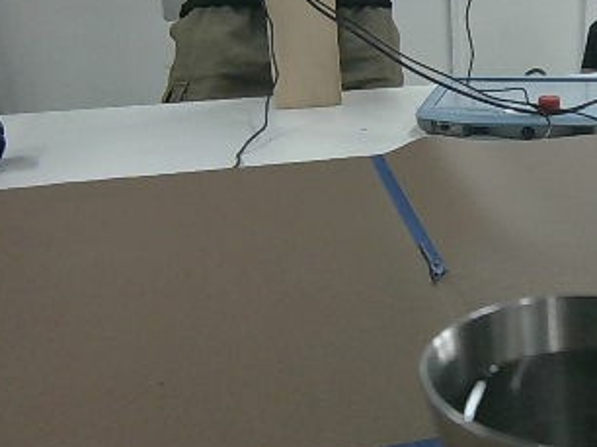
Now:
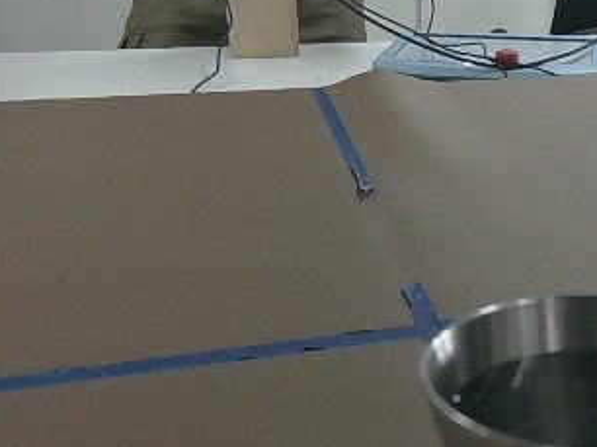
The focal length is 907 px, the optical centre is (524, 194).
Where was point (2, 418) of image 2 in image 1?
out of view
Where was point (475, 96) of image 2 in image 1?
[531, 161]
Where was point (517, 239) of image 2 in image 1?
hidden
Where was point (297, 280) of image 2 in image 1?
[385, 377]
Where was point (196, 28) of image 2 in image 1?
[239, 77]
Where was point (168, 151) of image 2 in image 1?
[242, 233]
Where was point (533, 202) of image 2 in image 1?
out of view
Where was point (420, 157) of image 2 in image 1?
[485, 232]
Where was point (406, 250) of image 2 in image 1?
hidden
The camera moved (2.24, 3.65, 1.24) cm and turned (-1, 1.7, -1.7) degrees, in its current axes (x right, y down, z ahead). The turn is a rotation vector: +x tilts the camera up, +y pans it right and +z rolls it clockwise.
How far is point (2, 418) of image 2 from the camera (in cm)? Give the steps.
Same point in image 1: out of view, so can't triangulate
Estimated depth ≈ 30.1 cm
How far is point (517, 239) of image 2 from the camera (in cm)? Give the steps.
Same point in image 1: hidden, so can't triangulate
Estimated depth ≈ 45.6 cm
